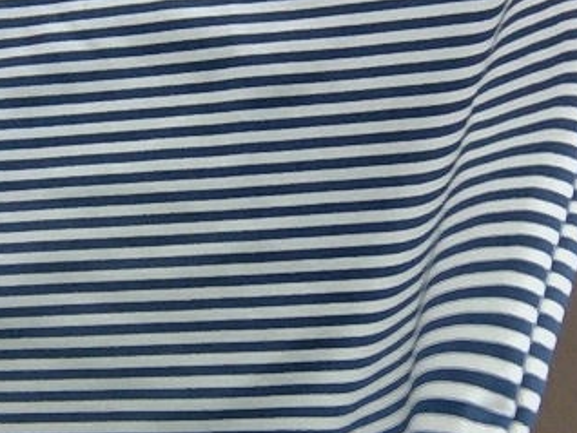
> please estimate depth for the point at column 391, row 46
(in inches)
about 9.4in
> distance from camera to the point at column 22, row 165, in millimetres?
about 251mm
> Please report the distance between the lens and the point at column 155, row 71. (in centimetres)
about 24.7cm
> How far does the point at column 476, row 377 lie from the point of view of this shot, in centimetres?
about 16.0cm
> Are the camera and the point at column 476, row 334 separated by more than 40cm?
no
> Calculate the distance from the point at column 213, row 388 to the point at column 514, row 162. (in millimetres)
about 100mm
